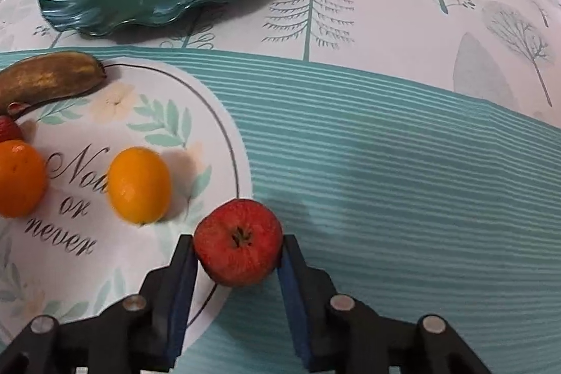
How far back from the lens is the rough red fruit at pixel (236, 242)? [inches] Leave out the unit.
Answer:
4.1
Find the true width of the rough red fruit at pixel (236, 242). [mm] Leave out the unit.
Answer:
32
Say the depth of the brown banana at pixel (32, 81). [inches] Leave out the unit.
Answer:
6.6
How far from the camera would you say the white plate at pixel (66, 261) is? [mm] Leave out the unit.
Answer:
145
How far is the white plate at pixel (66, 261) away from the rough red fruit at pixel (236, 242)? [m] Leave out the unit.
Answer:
0.104
